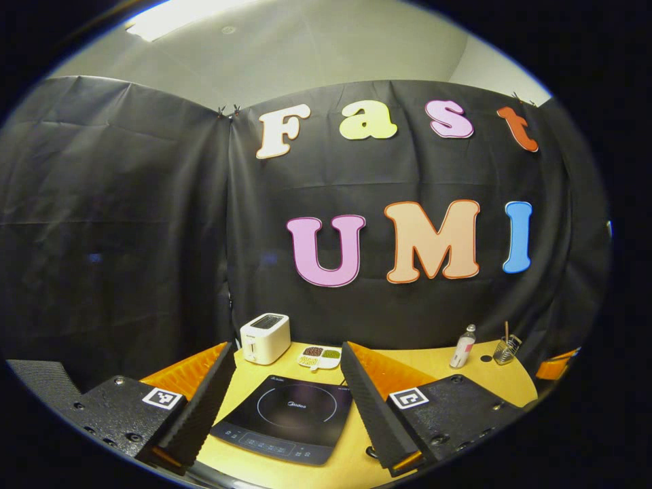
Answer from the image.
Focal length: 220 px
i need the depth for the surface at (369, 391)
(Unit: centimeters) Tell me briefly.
Relative to the camera, the surface at (369, 391) sits at a depth of 8.4 centimeters.

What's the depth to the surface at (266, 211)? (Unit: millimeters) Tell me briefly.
Seen from the camera, the surface at (266, 211) lies at a depth of 891 millimeters.

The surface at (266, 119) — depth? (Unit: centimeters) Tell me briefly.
The surface at (266, 119) appears at a camera distance of 90.0 centimeters.

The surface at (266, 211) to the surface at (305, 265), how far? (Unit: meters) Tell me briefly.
The Euclidean distance from the surface at (266, 211) to the surface at (305, 265) measures 0.310 meters.

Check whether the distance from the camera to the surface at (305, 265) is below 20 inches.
No

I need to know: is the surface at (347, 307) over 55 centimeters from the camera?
Yes

